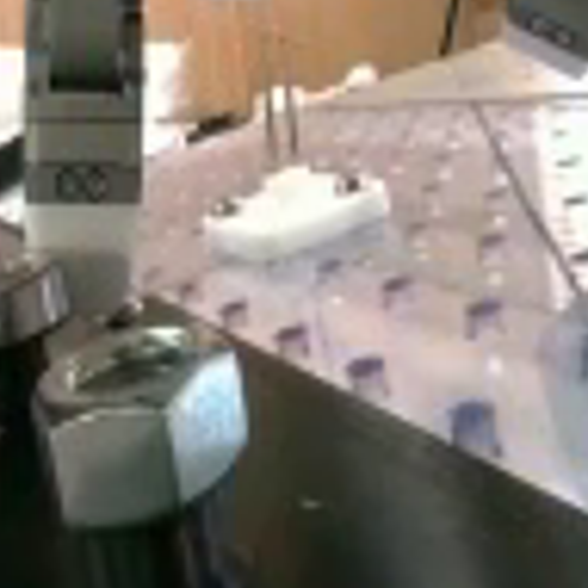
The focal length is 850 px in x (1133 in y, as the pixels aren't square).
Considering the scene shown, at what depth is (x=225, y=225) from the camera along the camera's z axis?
21.9cm

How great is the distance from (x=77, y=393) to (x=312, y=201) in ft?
0.481

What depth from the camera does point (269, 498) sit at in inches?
3.68

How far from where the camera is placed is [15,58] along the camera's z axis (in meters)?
1.046

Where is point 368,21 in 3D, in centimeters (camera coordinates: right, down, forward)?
(27.0, -76.3, 317.1)

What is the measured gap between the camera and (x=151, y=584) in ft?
0.247

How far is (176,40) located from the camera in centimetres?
269.4

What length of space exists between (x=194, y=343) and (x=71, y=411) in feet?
0.046

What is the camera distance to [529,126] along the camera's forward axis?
0.897 feet

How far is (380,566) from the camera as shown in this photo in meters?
0.079

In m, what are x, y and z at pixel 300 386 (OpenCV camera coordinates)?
(0.001, 0.009, 0.117)

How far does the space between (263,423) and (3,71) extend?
40.48 inches

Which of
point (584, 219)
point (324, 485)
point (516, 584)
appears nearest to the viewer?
point (516, 584)

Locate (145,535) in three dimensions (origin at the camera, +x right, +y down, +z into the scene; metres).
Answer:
(-0.013, 0.016, 0.075)

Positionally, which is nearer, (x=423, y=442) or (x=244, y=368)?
(x=423, y=442)

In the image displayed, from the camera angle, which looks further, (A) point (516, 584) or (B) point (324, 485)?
(B) point (324, 485)

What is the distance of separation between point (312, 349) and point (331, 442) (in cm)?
4.9

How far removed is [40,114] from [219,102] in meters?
2.705

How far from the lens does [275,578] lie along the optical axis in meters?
0.080

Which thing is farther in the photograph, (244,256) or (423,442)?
(244,256)

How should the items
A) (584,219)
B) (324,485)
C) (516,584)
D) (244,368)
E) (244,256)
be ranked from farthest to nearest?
(244,256) → (584,219) → (244,368) → (324,485) → (516,584)

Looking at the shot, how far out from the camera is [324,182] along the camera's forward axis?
22.7 centimetres
